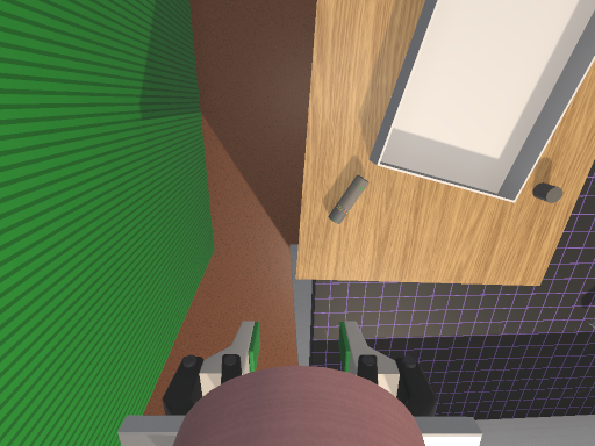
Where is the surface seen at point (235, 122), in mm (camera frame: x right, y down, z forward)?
(-223, -360, 1078)

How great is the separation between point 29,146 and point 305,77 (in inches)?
34.56

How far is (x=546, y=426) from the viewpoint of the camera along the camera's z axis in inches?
22.32

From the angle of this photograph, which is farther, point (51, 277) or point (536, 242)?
point (536, 242)

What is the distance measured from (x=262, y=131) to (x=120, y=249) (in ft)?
2.329

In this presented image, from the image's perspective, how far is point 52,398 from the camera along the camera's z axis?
36.4 cm

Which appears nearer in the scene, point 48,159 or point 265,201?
point 48,159

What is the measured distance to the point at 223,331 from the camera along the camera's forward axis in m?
1.425

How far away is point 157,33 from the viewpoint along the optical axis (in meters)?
0.687

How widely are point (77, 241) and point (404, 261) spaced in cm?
45.7

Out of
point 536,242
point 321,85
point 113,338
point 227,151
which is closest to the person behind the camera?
point 321,85

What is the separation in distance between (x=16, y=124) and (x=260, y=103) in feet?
2.701

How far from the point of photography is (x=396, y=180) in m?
0.388

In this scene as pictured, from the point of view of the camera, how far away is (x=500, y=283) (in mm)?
459

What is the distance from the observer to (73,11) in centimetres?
40.7

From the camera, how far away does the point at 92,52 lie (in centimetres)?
44.7

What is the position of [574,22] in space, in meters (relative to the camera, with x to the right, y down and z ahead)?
(0.302, -0.219, 0.329)
